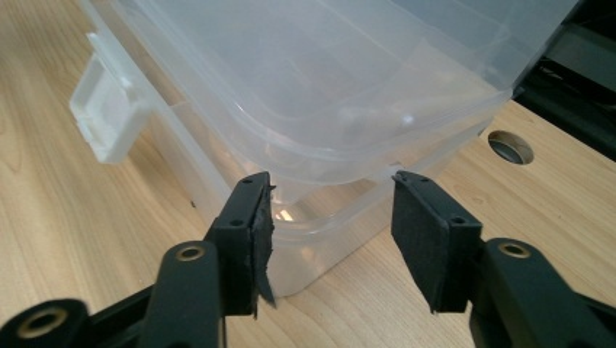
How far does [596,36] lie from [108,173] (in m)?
1.672

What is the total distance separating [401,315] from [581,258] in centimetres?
17.2

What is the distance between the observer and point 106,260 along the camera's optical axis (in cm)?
20.9

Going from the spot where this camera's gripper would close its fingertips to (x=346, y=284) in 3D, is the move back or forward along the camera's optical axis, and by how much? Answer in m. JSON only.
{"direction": "forward", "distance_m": 0.108}

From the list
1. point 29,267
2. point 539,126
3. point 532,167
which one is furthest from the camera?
point 539,126

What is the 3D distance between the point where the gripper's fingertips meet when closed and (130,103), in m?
0.136

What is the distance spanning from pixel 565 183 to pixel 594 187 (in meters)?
0.030

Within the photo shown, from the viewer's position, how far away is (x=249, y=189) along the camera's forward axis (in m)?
0.091

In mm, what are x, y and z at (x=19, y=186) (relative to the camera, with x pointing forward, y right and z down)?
(234, -215, 9)

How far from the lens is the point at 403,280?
227mm

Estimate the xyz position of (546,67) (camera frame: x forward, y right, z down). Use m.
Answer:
(1.593, 1.218, -0.542)

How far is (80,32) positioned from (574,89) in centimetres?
209.8

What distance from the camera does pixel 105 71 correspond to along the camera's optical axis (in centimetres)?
20.1

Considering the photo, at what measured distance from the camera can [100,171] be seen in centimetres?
25.0

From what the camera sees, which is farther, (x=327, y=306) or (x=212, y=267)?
(x=327, y=306)

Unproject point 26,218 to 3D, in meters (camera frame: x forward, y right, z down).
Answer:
(0.220, -0.197, 0.031)

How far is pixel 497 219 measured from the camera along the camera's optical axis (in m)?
0.274

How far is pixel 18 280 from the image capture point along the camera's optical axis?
0.640 feet

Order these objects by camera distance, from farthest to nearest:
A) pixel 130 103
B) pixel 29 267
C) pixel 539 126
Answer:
pixel 539 126 > pixel 29 267 > pixel 130 103

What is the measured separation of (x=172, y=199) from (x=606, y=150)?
1819 mm

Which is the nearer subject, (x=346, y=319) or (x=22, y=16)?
(x=346, y=319)

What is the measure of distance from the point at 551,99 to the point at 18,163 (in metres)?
2.001

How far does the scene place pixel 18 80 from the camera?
301mm

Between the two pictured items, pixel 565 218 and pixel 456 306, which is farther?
pixel 565 218

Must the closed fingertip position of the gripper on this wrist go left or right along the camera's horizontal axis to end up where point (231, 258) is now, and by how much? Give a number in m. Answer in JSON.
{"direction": "left", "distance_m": 0.026}

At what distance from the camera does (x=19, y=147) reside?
0.837 ft

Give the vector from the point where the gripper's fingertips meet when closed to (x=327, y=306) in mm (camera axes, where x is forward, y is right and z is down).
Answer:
(97, 5, 82)
